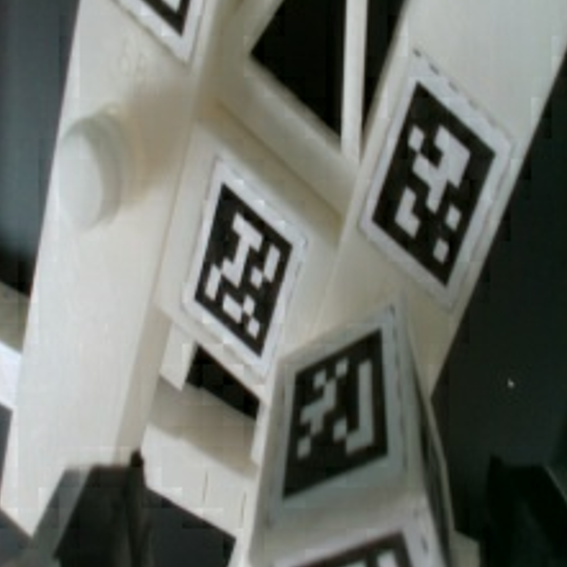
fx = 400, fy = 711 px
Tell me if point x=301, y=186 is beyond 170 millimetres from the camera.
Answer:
no
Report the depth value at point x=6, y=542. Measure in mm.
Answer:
270
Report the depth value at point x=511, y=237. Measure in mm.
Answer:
187
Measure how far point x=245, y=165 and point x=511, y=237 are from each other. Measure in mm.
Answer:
141
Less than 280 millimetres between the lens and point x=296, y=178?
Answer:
yes
